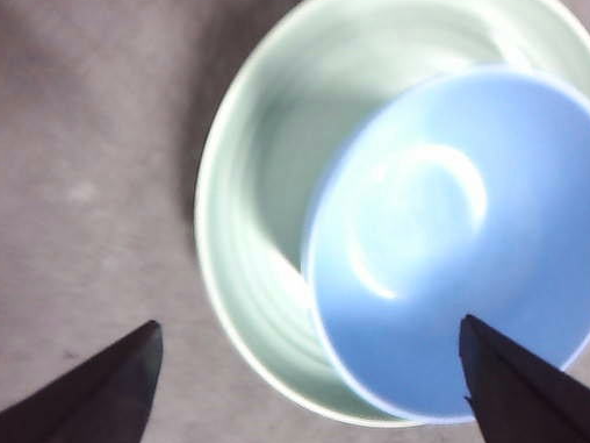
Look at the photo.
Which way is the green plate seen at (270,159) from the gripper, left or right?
left

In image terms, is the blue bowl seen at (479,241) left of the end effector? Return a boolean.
false

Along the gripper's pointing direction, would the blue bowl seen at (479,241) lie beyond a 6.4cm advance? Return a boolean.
true

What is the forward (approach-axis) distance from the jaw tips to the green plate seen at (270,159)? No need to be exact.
11cm

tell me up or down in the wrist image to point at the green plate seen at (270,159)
up

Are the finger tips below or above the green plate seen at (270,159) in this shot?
below

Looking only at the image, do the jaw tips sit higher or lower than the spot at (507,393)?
higher

